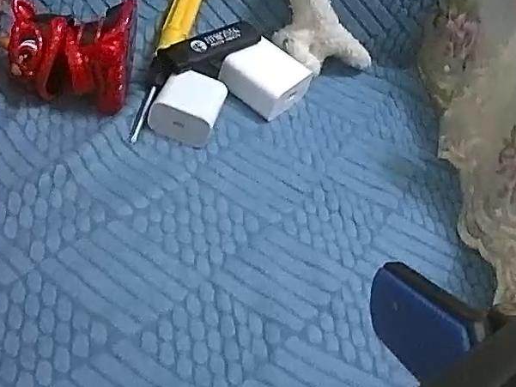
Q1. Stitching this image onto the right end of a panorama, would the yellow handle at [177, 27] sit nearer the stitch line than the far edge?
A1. yes

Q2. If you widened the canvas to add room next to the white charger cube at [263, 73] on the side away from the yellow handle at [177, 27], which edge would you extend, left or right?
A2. right

